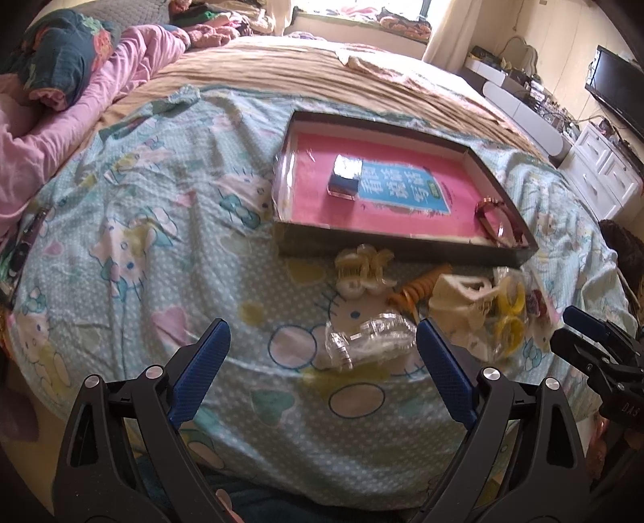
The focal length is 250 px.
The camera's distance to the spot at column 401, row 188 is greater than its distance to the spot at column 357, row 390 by 13.3 cm.
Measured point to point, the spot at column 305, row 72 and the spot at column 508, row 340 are 76.0 cm apart.
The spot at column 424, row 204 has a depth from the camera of 27.3 cm.
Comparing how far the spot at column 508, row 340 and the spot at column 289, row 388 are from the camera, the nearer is the spot at column 289, row 388.
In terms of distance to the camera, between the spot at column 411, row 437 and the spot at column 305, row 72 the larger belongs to the spot at column 305, row 72.
